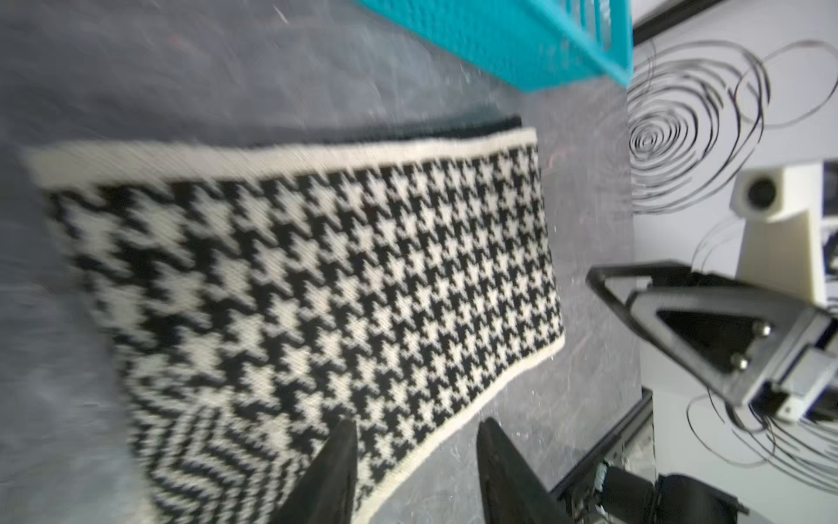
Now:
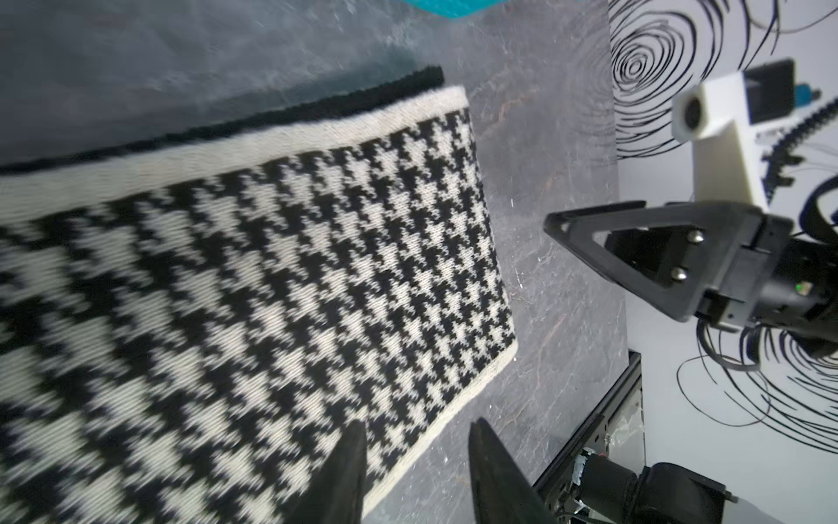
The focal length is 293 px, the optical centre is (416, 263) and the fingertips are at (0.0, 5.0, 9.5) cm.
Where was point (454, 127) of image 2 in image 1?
[530, 155]
